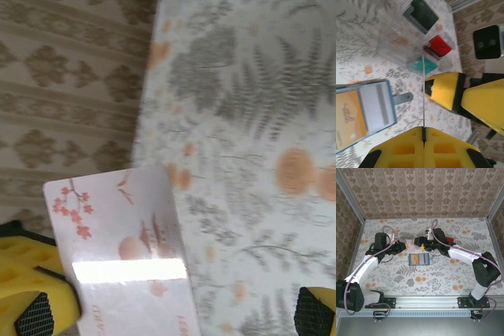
Distance, please: fingertips to the pink-white card @ (x=128, y=288). Roughly is fine.
=> Estimated at 3 centimetres.
